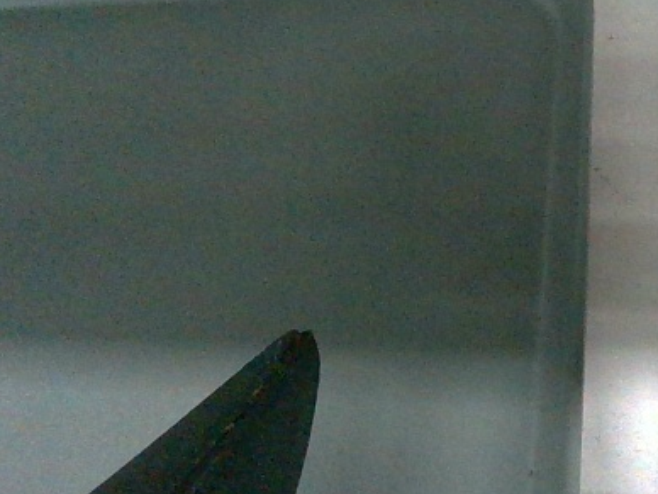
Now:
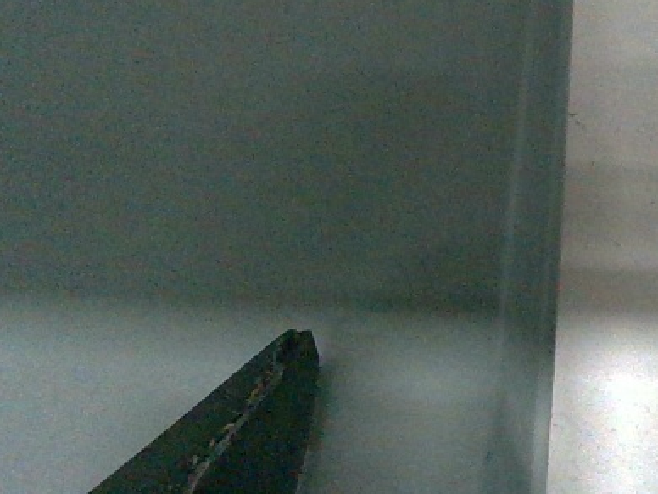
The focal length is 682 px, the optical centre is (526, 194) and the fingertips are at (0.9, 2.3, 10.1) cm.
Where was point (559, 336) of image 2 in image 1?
[587, 365]
